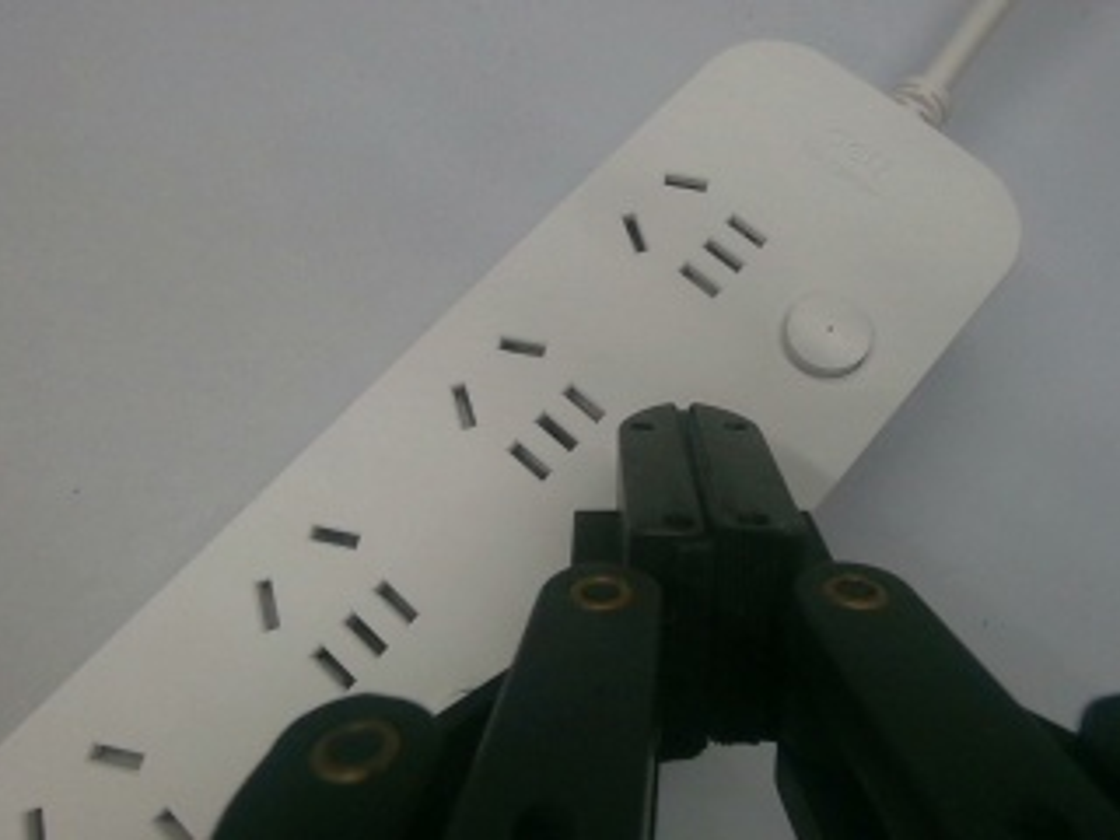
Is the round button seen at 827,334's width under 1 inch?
yep
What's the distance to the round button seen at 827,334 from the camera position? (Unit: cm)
12.4 centimeters
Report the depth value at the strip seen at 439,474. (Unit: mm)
120 millimeters
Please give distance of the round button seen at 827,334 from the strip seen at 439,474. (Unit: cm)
6.7 centimeters
